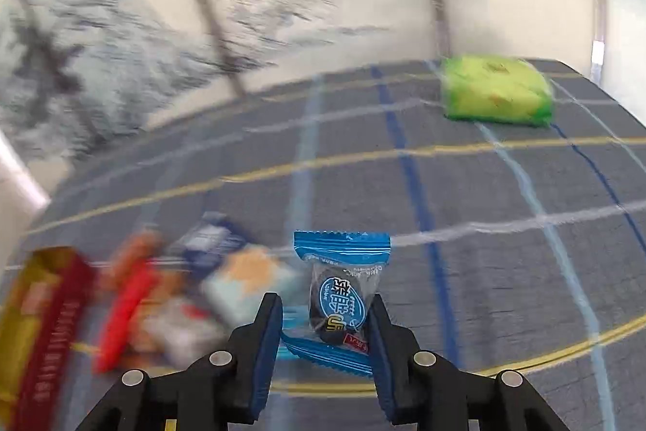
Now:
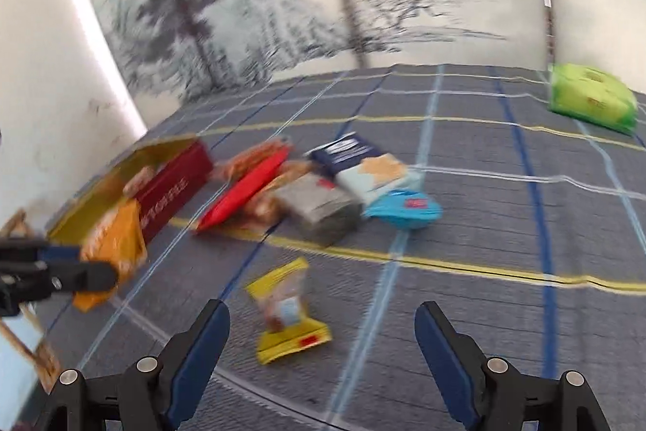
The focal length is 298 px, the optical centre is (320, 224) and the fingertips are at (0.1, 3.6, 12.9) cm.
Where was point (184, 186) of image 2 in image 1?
[73, 307]
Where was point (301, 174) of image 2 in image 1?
[172, 288]
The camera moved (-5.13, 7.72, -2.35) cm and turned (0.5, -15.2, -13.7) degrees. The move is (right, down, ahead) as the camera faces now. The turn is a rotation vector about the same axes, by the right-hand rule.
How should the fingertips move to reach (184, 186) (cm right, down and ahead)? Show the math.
Match in image 1: (73, 307)
Lens distortion: too large to triangulate
Estimated depth ≈ 32.1 cm
Right of the camera ≈ -15.9 cm
Down from the camera ≈ -4.4 cm
Offset = (right, down, depth) - fingertips = (-15.9, -4.4, 32.1) - (0.1, 3.6, 12.9) = (-16.0, -8.0, 19.2) cm
Would closing now pinch that exact spot? no
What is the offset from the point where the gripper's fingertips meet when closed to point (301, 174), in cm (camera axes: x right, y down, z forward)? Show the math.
Match in image 1: (172, 288)
Lens distortion: significant, but it mostly cancels in the depth
Without the rotation = (172, 288) rotated by (-0.5, 15.2, 13.7) degrees = (250, 260)
Parallax in y = 260 - 174 = 86 px
Pixels from centre = 260 - 224 = 36 px
Depth = (focal length · move down - pixels from centre · move ahead) / parallax = (298 · 7.72 - 36 · (-2.35)) / 86 = (2300.56 - (-84.6)) / 86 = 2385.16 / 86 = 27.7 cm
Right of the camera = (x - centre x) · depth / focal length = (301 - 320) · 27.7 / 298 = -1.8 cm
Down from the camera = (y - centre y) · depth / focal length = (174 - 224) · 27.7 / 298 = -4.6 cm
Offset = (right, down, depth) - fingertips = (-1.8, -4.6, 27.7) - (0.1, 3.6, 12.9) = (-1.9, -8.2, 14.8) cm
Would closing now pinch that exact spot? no
